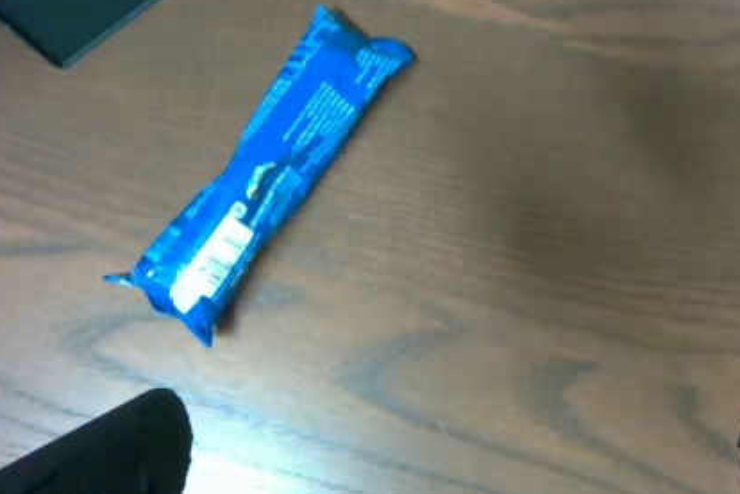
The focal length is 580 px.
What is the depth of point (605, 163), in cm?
33.4
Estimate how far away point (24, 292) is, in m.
0.291
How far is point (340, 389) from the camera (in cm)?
29.4
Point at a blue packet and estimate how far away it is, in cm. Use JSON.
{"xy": [186, 272], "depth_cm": 26.6}
